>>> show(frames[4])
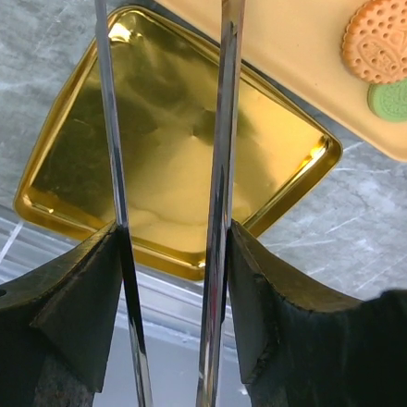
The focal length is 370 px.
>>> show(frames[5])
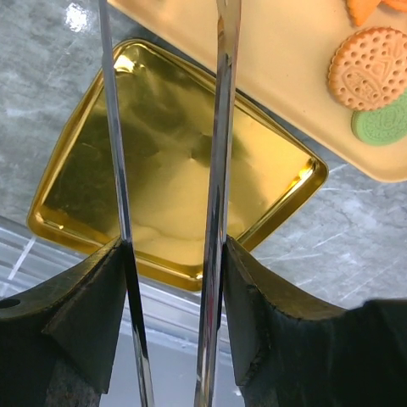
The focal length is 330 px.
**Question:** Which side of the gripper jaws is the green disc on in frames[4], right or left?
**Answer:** right

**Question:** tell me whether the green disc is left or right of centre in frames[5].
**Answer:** right

